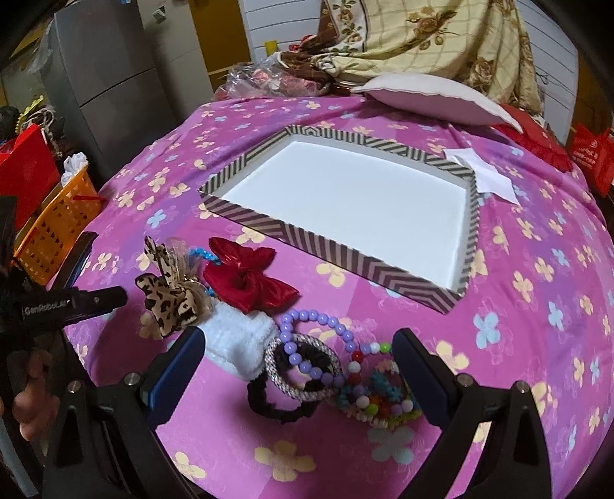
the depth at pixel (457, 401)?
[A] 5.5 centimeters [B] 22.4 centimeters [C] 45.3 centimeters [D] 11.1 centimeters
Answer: A
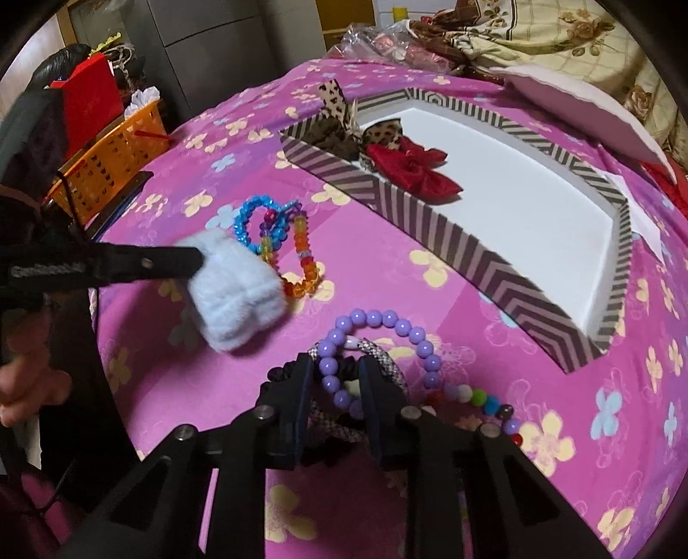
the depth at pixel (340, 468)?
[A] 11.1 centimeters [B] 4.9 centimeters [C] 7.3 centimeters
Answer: A
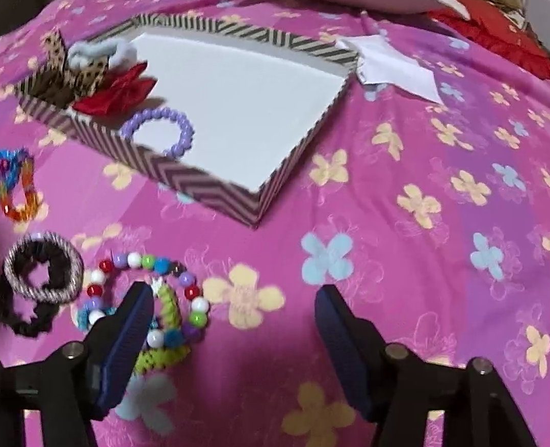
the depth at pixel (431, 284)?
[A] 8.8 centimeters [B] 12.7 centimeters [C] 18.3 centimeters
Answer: C
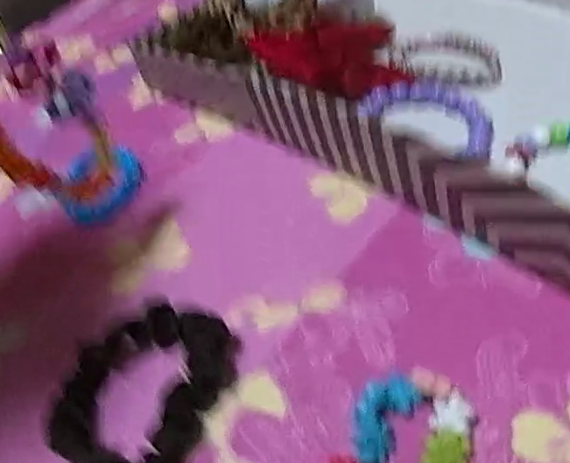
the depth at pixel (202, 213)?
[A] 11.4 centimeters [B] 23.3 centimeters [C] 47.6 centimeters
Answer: B
